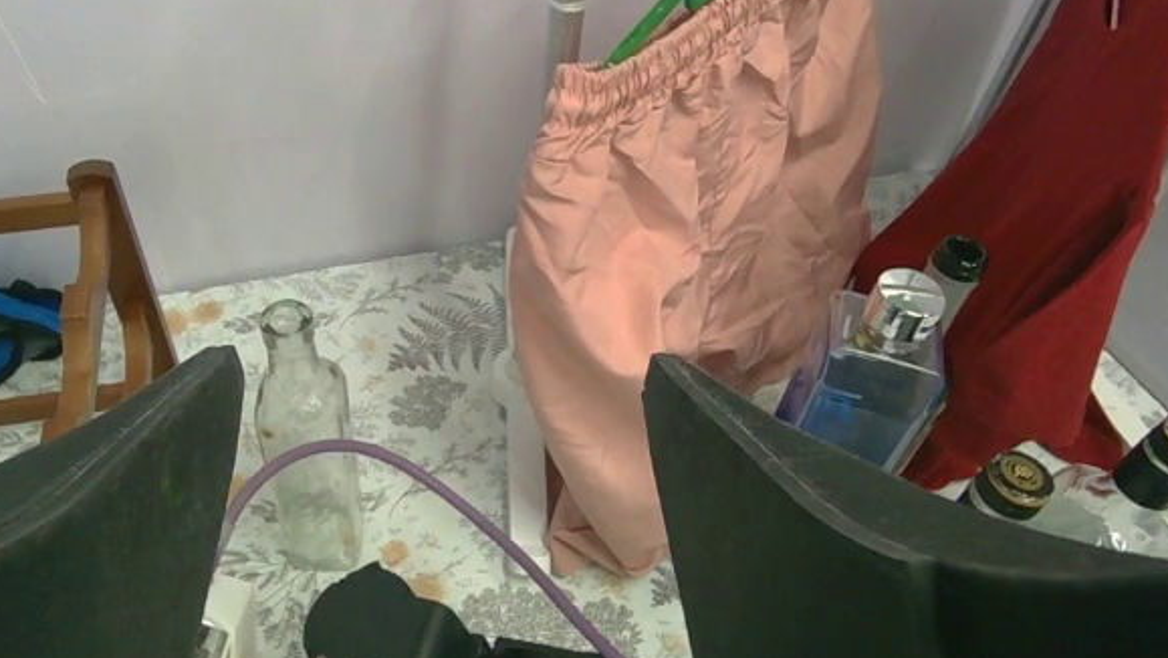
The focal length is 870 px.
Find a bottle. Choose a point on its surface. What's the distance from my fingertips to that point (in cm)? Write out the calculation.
Where the fingertips would meet: pixel (447, 369), depth ≈ 14.9 cm
Bottle: pixel (862, 400), depth ≈ 46.6 cm
Ahead = object depth - fingertip depth = 46.6 - 14.9 = 31.7 cm
Right of the fingertips ≈ 21.9 cm
Down from the fingertips ≈ 5.7 cm
Straight-line distance = sqrt(ahead^2 + right^2 + down^2) = sqrt(31.7^2 + 21.9^2 + 5.7^2) = 38.9 cm
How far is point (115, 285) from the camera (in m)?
0.62
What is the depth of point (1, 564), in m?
0.07
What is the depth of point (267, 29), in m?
0.69
